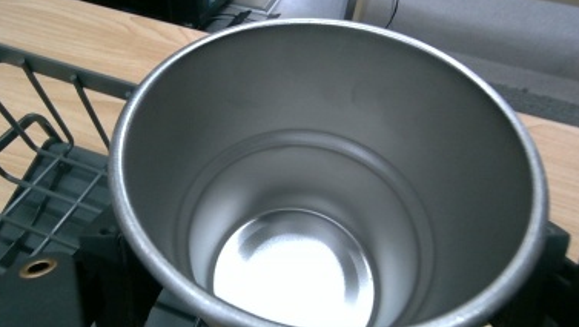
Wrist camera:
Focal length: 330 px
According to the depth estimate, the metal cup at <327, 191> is 0.104 m from the camera.
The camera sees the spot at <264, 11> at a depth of 1.672 m.
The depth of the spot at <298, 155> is 0.099 m.
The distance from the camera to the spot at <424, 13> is 1.781 m.
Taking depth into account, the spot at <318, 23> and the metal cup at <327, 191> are 0.049 m apart.
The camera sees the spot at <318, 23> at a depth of 0.077 m.
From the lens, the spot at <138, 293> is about 0.071 m away.
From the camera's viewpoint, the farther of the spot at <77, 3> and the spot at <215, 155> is the spot at <77, 3>.
